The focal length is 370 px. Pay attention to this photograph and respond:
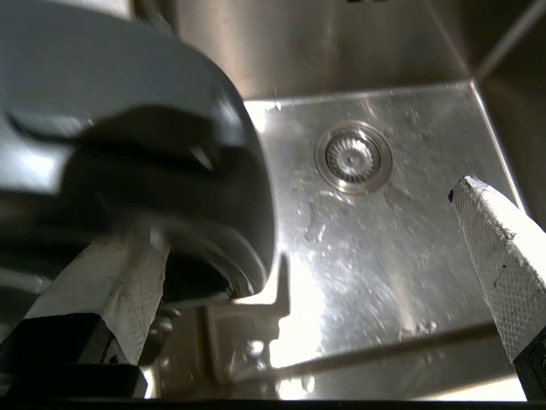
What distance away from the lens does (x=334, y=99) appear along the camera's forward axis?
56.1 cm

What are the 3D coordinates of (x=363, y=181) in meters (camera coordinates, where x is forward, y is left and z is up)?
(0.545, -0.135, 0.034)

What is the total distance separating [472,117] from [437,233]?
7.73 inches

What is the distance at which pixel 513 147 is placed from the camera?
520 mm

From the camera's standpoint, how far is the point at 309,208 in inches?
20.58

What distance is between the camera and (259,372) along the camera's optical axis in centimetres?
45.1

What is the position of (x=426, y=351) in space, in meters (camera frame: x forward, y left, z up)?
(0.470, -0.199, -0.191)

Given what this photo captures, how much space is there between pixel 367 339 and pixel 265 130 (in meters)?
0.32

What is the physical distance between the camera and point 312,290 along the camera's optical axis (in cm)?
48.8

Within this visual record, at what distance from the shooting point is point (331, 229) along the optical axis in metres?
0.52

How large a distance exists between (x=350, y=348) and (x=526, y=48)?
45.1 cm

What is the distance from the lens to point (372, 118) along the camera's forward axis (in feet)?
1.84

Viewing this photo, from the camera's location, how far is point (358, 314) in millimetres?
485

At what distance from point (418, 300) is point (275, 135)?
1.005ft

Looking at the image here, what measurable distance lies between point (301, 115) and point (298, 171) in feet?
0.28

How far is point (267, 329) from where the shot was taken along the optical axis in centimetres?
46.7

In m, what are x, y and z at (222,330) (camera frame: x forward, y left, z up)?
(0.463, 0.063, -0.157)

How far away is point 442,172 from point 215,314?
0.39 m
